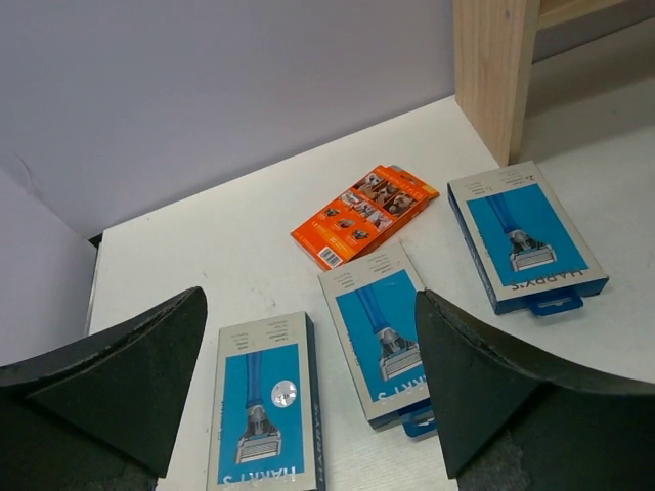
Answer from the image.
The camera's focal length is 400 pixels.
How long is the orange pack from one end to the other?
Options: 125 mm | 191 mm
191 mm
